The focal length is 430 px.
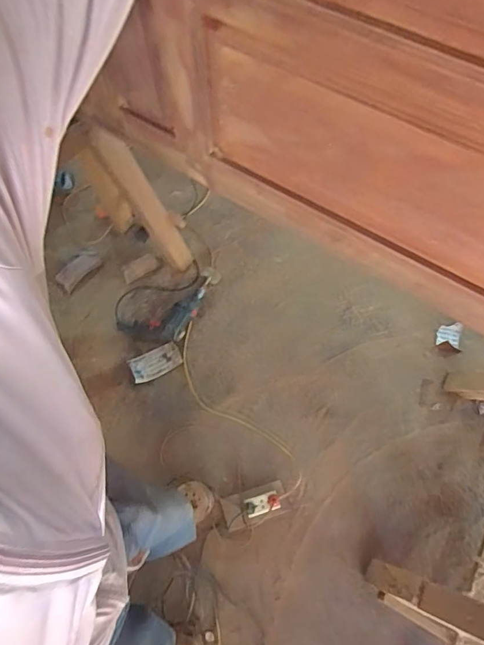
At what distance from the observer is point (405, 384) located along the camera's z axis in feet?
4.932

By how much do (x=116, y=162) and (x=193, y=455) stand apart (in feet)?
3.092

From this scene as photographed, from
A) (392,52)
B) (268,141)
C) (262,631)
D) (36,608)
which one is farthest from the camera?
(262,631)

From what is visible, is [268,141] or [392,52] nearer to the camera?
[392,52]

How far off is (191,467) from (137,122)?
1.041 m

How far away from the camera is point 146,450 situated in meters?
1.441

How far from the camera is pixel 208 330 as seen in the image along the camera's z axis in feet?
5.366

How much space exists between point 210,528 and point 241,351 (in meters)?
0.601

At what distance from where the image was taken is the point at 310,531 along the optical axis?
132.9cm

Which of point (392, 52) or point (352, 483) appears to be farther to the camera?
point (352, 483)

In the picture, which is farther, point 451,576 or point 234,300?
point 234,300

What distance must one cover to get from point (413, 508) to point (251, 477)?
507mm

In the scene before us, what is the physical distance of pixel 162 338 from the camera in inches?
62.49

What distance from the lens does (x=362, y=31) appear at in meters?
0.514

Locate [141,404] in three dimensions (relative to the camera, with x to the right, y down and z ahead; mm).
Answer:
(-355, 289, 1509)

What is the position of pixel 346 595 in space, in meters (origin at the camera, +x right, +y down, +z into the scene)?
(0.303, 0.792, 1.261)

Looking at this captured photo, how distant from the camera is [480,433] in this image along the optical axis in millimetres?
1439

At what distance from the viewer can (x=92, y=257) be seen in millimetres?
1748

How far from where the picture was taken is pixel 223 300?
1.678m

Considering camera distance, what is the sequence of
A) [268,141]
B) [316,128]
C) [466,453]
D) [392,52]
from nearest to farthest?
[392,52] < [316,128] < [268,141] < [466,453]

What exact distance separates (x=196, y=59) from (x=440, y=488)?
4.420 ft

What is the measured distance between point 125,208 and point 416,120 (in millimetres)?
1511

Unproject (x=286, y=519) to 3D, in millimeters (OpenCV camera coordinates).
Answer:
(139, 615, 1347)
